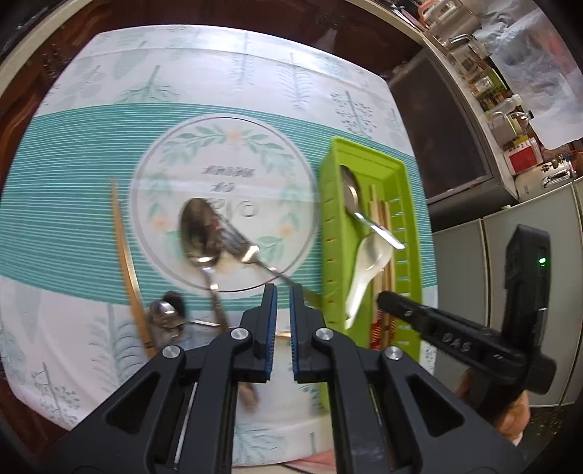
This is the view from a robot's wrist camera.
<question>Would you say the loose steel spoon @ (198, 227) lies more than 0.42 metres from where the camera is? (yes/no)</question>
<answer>no</answer>
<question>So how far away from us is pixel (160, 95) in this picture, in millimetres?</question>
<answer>It's roughly 213 millimetres from the lens.</answer>
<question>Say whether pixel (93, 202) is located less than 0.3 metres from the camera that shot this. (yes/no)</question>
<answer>yes</answer>
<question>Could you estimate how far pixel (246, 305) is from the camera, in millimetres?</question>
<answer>I'd say 195 millimetres.</answer>
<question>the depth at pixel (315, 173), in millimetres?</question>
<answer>The camera is 258 millimetres from pixel (315, 173).</answer>
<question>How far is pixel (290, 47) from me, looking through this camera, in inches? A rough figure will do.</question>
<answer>It's 13 inches away.</answer>
